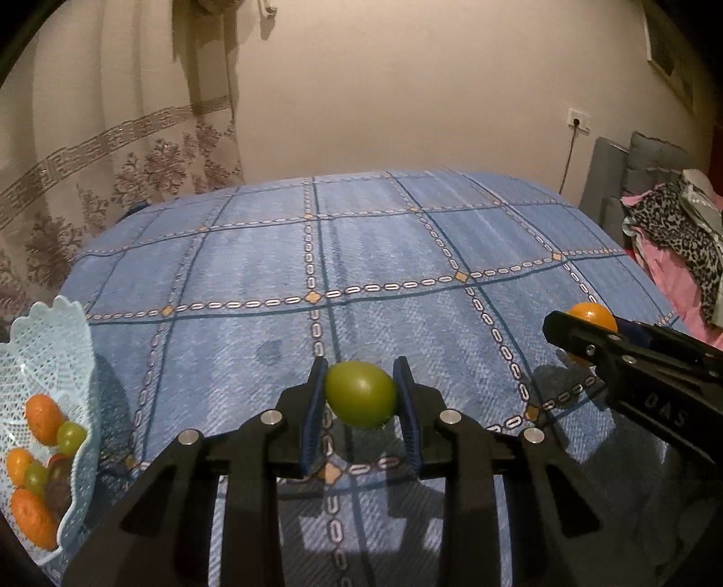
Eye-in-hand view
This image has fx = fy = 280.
How much distance separates the camera from the spot at pixel x=448, y=142? Use cm. Tell me briefly.
Answer: About 95.1 centimetres.
Tell me the distance from the viewpoint to the spot at pixel x=347, y=374. Use cm. Tell me briefly.
Answer: Somewhere near 10.5 centimetres.
How far is the spot at pixel x=498, y=398 away from the spot at pixel x=248, y=438? Use cm. Tell me briefly.
Answer: Somewhere around 14.6 centimetres.
How far is the spot at pixel x=462, y=396 from where the picture was taken? Use cm. Tell me briefly.
Answer: Roughly 15.2 centimetres.
Find the depth of the spot at pixel x=349, y=357. Use cm. Tell me briefly.
Answer: 17.4 centimetres, roughly.
Is it the spot at pixel x=255, y=74 or the spot at pixel x=498, y=398 that's closer to the camera? Answer in a sentence.
Answer: It looks like the spot at pixel x=498, y=398 is nearer.
Is the spot at pixel x=248, y=438 less than 5 centimetres away from where the picture was taken? Answer yes or no.
Answer: No.
how far the spot at pixel x=462, y=396 from the spot at pixel x=349, y=357
Use cm. Tell me briefly.
Answer: 7.5 centimetres
